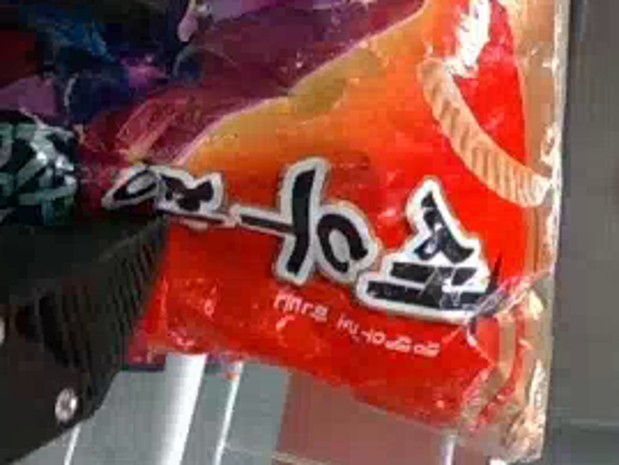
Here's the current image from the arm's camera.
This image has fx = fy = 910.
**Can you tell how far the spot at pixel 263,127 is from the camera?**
Roughly 166 mm.

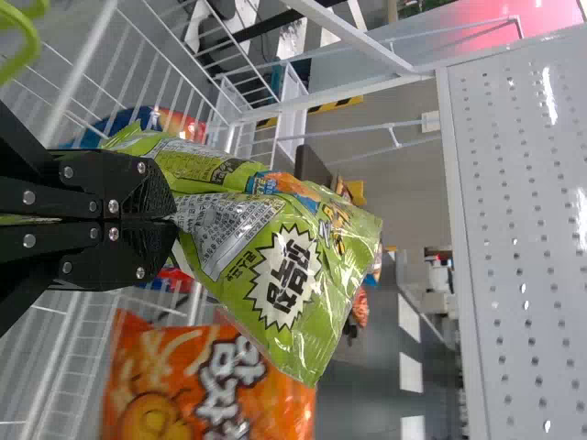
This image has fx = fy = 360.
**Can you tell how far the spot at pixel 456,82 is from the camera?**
Roughly 448 mm.

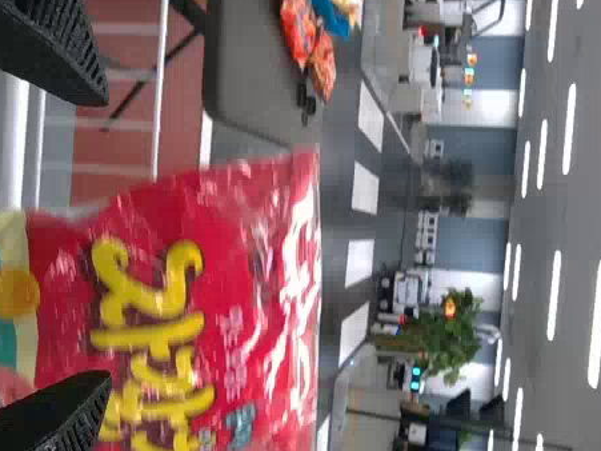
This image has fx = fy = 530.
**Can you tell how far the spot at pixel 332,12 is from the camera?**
Roughly 1407 mm.

